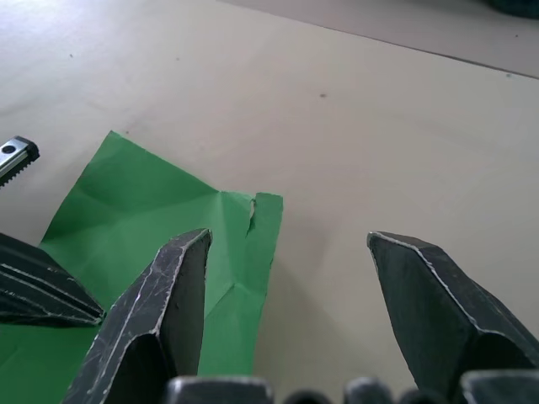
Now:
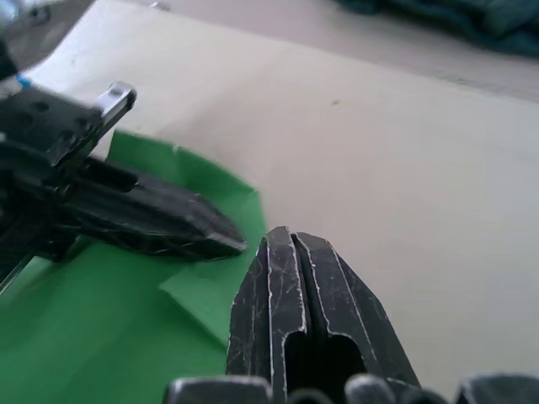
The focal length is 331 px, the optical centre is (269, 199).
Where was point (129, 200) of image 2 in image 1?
moved
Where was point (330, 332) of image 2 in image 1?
on the gripper
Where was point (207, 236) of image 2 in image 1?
moved
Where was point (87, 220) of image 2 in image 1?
moved
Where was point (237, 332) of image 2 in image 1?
on the gripper
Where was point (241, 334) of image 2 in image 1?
on the gripper
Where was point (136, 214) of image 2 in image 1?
moved
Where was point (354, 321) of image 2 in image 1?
on the gripper
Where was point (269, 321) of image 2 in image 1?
on the gripper
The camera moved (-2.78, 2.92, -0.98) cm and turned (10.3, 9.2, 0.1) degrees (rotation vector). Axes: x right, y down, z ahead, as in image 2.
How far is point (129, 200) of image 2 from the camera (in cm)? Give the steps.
In image 1: it moved, so can't triangulate
Estimated depth ≈ 12.5 cm
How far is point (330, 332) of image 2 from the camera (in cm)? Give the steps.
In image 1: it moves with the camera, so can't triangulate
Estimated depth ≈ 5.8 cm
